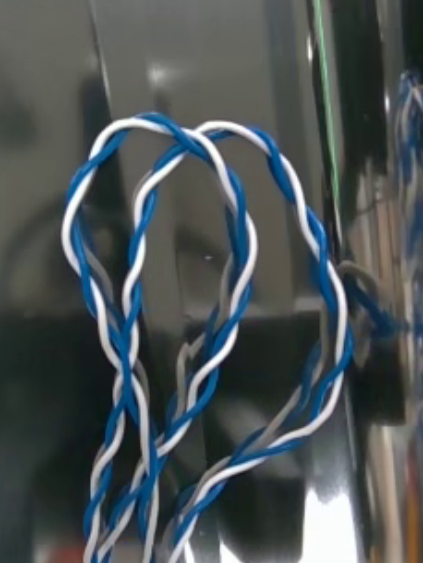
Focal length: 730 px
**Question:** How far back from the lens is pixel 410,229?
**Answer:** 10.5 cm.

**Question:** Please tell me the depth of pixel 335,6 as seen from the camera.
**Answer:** 10.0 cm.

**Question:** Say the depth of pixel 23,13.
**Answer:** 9.8 cm.

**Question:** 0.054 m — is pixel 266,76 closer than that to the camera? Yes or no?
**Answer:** No.

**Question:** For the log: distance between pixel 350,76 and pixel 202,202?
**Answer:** 2.6 cm.

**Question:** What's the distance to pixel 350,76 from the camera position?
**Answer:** 10.2 cm.

